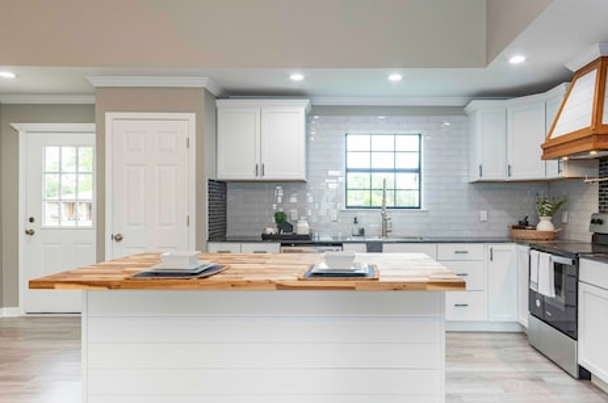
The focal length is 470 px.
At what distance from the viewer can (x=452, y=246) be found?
4388 mm

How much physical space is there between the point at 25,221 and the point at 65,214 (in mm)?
421

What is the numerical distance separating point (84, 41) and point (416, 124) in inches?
130

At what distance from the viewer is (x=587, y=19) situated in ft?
9.21

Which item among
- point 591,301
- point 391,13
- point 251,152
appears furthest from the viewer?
point 251,152

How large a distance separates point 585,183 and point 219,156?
3620 millimetres

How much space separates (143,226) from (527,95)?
413 centimetres

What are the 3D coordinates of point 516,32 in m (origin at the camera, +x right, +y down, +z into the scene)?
(1.49, -1.19, 3.16)

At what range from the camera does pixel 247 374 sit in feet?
7.72

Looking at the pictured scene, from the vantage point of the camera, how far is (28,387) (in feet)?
10.8

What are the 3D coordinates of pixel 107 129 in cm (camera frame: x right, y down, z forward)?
(-184, -68, 458)

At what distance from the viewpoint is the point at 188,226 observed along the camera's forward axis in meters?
4.55

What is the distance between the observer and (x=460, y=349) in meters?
3.87

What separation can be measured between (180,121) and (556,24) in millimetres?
3270

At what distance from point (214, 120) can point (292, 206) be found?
4.07ft

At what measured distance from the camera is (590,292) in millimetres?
2991

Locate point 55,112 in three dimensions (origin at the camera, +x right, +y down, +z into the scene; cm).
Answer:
(-274, -99, 547)

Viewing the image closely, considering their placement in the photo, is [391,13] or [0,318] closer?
[391,13]

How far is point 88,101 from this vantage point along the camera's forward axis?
213 inches

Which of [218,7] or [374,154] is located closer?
[218,7]

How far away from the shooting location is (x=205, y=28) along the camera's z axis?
13.3 ft

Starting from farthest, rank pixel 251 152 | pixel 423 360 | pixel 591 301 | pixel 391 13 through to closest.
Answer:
pixel 251 152 > pixel 391 13 > pixel 591 301 > pixel 423 360

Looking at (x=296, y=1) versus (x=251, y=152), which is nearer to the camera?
(x=296, y=1)
